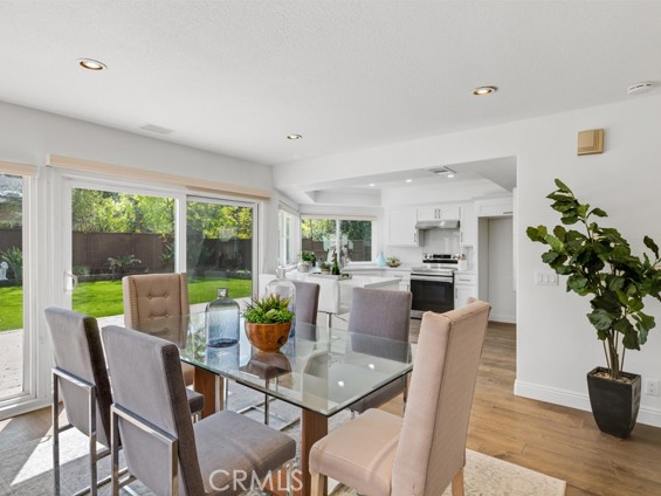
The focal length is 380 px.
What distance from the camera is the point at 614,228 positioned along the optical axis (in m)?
2.76

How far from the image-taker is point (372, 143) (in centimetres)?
400

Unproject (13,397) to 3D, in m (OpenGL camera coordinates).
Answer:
(-2.51, -1.18, -2.97)

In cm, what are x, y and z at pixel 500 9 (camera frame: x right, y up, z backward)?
(77, 108, -173)

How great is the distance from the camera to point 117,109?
2991 millimetres

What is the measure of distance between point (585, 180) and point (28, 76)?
13.3 ft

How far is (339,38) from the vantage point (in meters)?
1.96

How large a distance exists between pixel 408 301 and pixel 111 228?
2.86 metres

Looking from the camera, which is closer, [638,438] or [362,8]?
[362,8]

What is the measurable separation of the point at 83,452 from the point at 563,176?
400 cm

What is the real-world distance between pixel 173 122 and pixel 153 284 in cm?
144

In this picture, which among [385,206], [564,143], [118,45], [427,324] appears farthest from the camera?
[385,206]

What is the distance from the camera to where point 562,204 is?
8.94 ft

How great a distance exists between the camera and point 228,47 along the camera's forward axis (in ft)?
6.75

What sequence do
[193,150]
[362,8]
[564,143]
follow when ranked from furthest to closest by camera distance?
[193,150], [564,143], [362,8]

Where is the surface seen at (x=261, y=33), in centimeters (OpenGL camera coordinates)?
(-35, 109, -192)

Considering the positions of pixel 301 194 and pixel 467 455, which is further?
pixel 301 194

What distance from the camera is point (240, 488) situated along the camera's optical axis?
1.40m

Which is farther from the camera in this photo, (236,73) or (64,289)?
(64,289)

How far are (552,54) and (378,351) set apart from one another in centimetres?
195

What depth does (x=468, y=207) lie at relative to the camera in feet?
20.7

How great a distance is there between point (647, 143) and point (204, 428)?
11.4 feet

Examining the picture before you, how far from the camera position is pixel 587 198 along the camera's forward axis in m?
3.03
